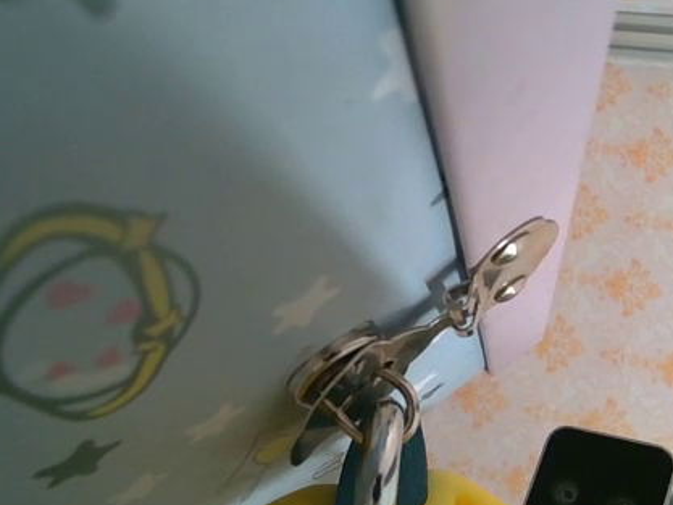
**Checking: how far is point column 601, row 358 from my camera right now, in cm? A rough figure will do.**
That's 61 cm.

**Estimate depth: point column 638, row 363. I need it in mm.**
The camera is 603 mm from point column 638, row 363.

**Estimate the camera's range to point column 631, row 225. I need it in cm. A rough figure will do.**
It's roughly 64 cm from the lens.

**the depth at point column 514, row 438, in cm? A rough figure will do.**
62 cm from the camera.

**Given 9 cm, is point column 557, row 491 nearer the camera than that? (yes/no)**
No

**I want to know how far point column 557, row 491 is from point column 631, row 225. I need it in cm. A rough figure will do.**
Around 52 cm, point to point.

